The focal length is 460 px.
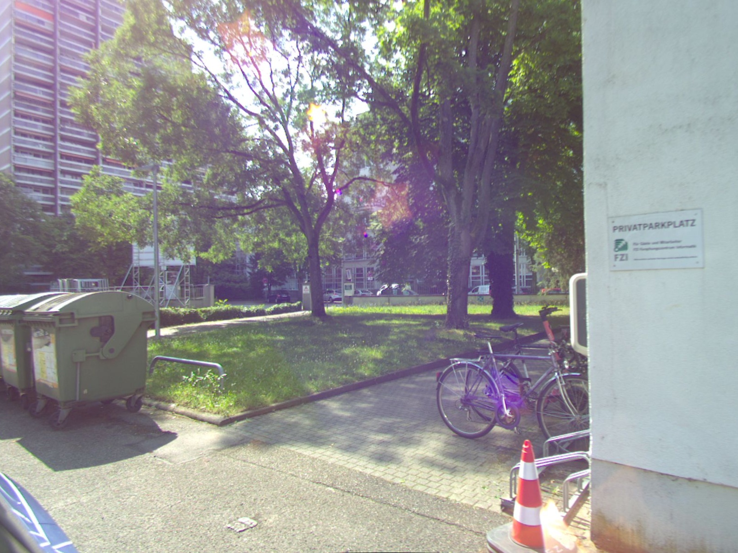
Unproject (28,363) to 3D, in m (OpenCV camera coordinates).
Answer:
(-3.90, 0.97, 5.48)

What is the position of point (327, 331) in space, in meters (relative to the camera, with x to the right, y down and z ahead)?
(-1.22, 1.60, 13.87)

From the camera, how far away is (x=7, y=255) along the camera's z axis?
41.8m

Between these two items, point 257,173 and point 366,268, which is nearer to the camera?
point 257,173

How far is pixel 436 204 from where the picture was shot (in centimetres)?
1853

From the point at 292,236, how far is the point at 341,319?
17.8 feet

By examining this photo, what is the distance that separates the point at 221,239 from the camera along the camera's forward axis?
18.4m

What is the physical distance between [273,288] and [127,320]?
55.8 meters

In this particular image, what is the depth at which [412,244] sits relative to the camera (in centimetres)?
2132

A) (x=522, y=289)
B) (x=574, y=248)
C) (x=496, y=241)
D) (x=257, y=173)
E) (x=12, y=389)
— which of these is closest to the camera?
(x=12, y=389)

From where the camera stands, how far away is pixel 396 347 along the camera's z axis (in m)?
9.15

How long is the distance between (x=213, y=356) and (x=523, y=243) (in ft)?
34.8

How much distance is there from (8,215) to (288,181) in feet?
128

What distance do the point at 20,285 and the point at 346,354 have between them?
3035 inches

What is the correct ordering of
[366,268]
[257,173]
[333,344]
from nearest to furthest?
[333,344] → [257,173] → [366,268]

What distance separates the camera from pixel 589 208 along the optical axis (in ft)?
58.5

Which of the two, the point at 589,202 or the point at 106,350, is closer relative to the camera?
the point at 106,350

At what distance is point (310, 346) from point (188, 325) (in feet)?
17.4

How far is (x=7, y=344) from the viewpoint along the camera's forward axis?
6.34m

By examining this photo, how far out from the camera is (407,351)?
8.90 m

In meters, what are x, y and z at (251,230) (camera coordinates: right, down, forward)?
(-5.78, -2.20, 22.97)

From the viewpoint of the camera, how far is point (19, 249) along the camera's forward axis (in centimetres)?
4047

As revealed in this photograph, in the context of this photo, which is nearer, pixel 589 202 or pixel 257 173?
pixel 257 173
